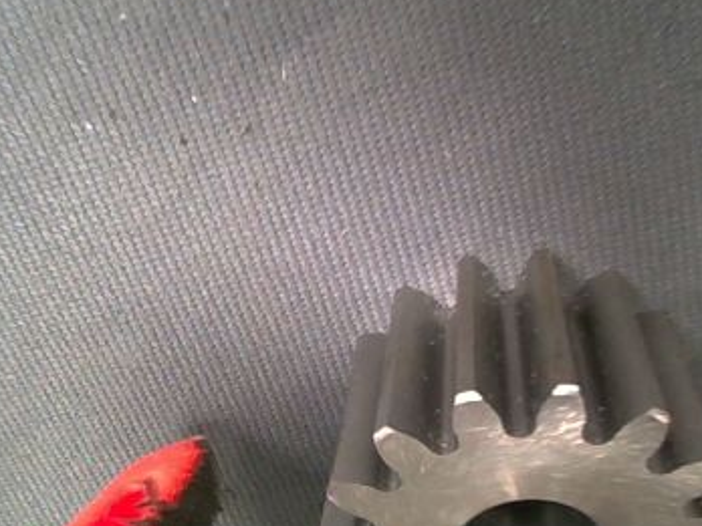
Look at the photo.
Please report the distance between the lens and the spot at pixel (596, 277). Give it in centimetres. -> 8.5 cm.
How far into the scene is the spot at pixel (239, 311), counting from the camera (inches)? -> 3.6 in.
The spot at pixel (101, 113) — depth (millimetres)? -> 81 mm.
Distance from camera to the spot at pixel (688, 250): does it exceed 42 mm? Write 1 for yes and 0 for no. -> 1
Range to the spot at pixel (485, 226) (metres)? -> 0.084 m.
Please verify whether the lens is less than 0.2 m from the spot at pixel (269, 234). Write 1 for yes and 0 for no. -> 1
